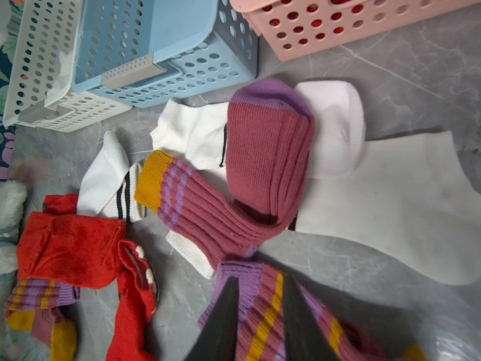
How far to the side of the end effector does the maroon sock at column 269, row 314 lie? Give it in mm. Roughly is fine. Reply in plain English.
Maybe 12 mm to the right.
Is the gripper going to be short of the maroon sock at column 269, row 314 even after moving 60 mm in the direction it points? Reply YES or NO.
NO
From the camera's perspective on the wrist, up or down to point at the maroon sock at column 269, row 314? Reply in plain English.
Down from the camera's view.
